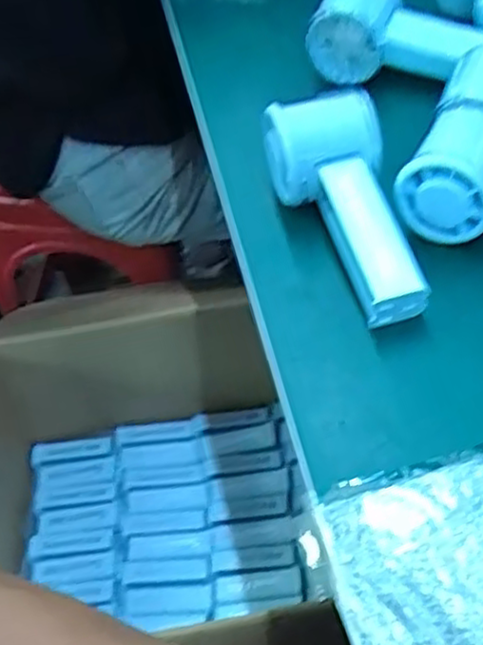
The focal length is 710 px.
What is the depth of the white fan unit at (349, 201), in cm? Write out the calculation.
Edges: (309, 99), (377, 328)
Actual size: about 13.9 cm
Apparent size = sqrt((377 - 309)^2 + (328 - 99)^2) = 239 px
Depth = focal length * actual size / apparent size = 710 * 13.9 / 239 = 41.3 cm
